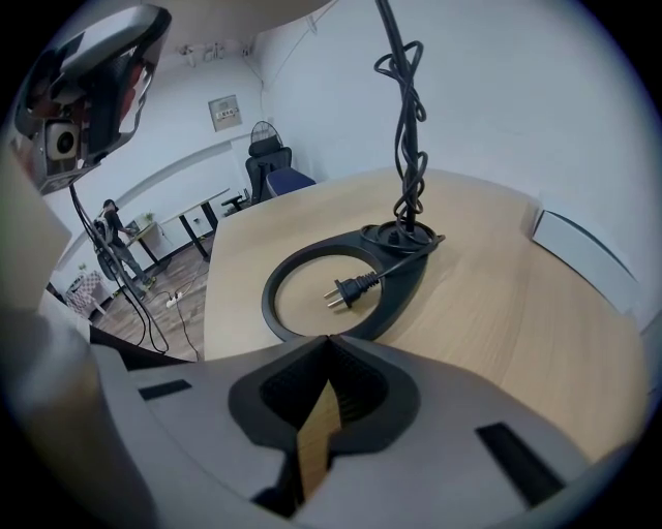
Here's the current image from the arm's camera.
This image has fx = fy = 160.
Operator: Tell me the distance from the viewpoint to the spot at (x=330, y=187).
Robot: roughly 53.4 centimetres
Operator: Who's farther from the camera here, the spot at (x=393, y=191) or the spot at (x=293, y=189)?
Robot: the spot at (x=293, y=189)
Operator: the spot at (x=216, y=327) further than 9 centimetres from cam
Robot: yes
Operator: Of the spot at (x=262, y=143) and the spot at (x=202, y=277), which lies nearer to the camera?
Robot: the spot at (x=262, y=143)
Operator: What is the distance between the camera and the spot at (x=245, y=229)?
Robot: roughly 35.5 centimetres
